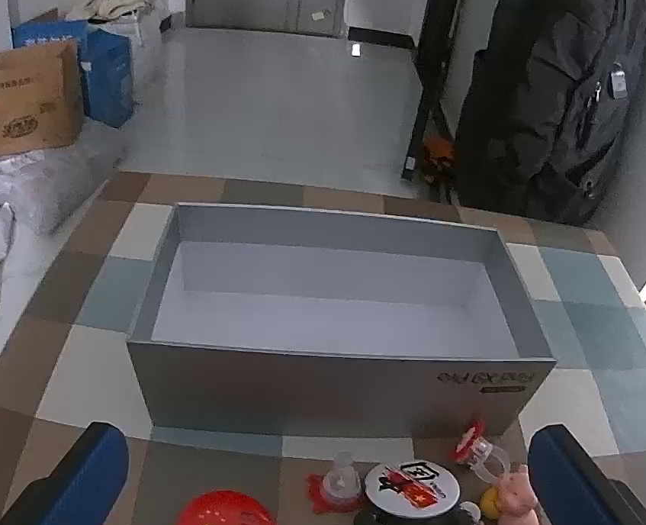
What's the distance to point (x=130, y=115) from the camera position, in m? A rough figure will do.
1.35 m

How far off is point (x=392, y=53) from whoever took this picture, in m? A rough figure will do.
2.22 m

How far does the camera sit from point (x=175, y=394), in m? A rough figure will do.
0.19 m

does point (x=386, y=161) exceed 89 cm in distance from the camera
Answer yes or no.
yes

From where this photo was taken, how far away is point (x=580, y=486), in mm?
76 mm

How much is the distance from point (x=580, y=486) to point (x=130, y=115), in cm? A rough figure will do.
153 cm

